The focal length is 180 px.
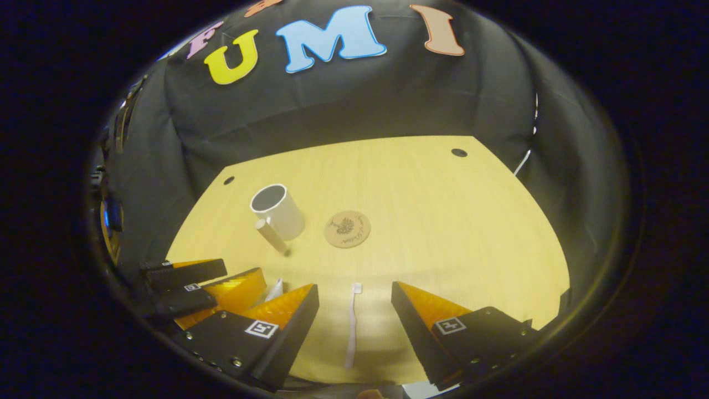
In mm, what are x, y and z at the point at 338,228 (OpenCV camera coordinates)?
(-31, 51, 341)

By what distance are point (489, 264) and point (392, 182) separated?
12.04 inches

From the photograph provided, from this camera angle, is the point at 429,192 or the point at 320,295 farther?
the point at 429,192

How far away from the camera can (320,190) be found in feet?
1.447

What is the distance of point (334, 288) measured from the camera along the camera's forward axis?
253mm

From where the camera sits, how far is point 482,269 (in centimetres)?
22.8

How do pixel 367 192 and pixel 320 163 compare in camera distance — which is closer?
pixel 367 192

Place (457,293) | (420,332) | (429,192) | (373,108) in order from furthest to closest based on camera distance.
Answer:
1. (373,108)
2. (429,192)
3. (457,293)
4. (420,332)

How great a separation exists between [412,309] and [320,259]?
224 mm

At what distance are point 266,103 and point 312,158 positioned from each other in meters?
0.336

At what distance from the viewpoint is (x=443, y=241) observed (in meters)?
0.287

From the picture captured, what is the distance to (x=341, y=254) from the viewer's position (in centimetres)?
30.1

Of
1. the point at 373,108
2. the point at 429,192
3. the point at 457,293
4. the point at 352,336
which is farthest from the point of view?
the point at 373,108

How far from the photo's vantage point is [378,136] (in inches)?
24.11

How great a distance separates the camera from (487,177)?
385mm

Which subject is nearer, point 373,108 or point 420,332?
point 420,332

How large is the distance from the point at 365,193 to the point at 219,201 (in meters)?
0.507

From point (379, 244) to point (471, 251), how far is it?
172 mm

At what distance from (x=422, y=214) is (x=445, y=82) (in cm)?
50.6

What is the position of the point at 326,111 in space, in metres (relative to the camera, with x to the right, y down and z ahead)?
(-0.101, -0.380, 0.552)

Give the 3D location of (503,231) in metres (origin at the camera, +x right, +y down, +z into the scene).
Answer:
(0.306, 0.062, 0.266)

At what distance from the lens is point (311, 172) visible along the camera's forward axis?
1.695 ft

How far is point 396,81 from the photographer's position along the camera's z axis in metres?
0.429
